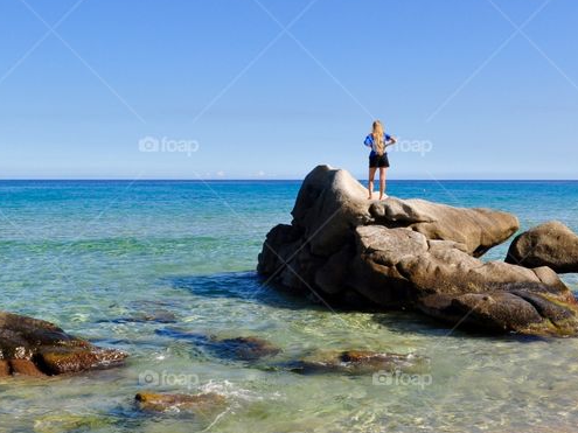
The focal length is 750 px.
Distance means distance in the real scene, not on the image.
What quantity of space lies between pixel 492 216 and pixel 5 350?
40.4ft

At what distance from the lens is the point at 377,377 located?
404 inches

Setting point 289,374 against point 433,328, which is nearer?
point 289,374

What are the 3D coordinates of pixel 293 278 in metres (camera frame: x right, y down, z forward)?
(0.15, 1.52, 18.72)

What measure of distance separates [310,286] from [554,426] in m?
10.3

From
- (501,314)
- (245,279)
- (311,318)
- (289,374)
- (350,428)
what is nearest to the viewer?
(350,428)

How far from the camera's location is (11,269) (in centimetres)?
2333

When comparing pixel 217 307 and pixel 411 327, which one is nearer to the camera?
pixel 411 327

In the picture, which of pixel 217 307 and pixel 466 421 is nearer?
pixel 466 421

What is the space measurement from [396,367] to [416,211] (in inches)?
267

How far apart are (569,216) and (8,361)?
4571 centimetres

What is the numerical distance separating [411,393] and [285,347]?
341cm

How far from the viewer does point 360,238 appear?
16.2 m

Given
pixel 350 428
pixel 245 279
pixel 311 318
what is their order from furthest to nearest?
pixel 245 279
pixel 311 318
pixel 350 428

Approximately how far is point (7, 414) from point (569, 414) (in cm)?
636

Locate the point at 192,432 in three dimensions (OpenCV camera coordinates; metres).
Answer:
(-0.99, 2.27, 8.26)

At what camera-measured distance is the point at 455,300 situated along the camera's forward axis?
13.5 m

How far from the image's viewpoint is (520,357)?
36.7ft

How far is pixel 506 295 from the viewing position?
43.8 feet

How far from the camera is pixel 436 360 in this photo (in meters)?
11.3

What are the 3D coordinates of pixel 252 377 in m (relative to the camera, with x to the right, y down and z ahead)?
(-0.47, 2.20, 10.58)

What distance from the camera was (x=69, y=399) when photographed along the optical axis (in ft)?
31.7

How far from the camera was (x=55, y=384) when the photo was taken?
10.4 meters
